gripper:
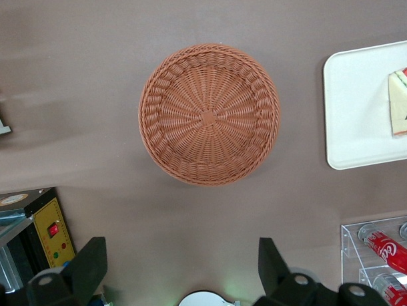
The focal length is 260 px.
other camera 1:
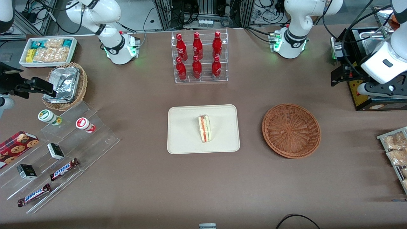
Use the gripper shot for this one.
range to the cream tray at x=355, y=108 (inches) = 23.1
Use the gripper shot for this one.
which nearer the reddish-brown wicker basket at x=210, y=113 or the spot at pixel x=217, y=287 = reddish-brown wicker basket at x=210, y=113
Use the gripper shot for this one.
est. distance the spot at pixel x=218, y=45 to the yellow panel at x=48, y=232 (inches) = 21.4
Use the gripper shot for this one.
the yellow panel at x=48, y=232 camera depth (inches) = 22.7
